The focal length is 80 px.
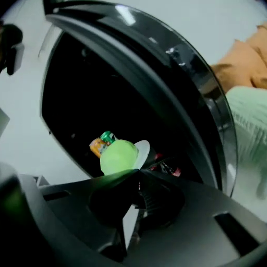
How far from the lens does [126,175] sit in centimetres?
8.4

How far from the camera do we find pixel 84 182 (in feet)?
0.179

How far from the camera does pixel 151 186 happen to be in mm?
81

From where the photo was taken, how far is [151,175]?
0.267ft

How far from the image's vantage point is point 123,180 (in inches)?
2.83
